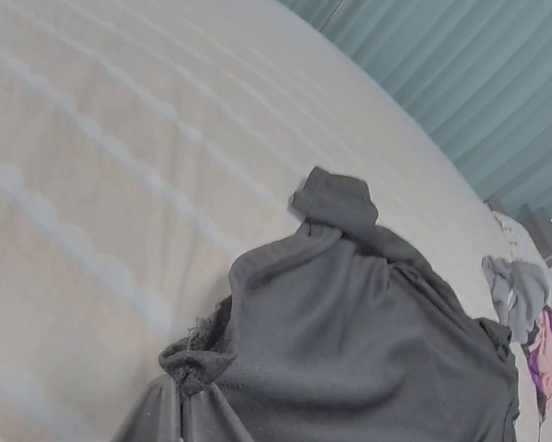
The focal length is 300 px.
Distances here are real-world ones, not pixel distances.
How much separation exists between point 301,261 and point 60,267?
16.7cm

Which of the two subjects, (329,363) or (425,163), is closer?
(329,363)

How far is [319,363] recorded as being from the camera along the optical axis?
0.645 ft

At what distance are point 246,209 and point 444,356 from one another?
0.287 meters

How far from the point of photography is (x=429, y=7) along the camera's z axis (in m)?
1.279

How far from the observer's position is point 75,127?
0.178m

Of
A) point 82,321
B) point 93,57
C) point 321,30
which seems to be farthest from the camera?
point 321,30

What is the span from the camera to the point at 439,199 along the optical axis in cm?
72.3

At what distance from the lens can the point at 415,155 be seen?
81.2 centimetres

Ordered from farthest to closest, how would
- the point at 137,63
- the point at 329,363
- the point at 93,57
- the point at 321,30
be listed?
1. the point at 321,30
2. the point at 137,63
3. the point at 93,57
4. the point at 329,363

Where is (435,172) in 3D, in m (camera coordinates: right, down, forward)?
(0.469, -0.138, 0.878)

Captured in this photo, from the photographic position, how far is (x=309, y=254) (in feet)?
0.798

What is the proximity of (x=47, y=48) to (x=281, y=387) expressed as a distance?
329 millimetres

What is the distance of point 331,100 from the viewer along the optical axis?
584 millimetres

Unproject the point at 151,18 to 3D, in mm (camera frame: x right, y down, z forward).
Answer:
(-157, -289, 354)

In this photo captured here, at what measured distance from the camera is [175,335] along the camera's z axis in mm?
154

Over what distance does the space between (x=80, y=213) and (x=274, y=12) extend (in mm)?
1047

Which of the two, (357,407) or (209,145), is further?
(209,145)

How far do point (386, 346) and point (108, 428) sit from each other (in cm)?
22.9

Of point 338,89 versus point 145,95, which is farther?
point 338,89

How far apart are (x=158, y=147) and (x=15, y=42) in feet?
0.564

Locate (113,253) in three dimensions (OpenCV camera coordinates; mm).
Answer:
(-91, 19, 153)

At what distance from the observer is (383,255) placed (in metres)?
0.323
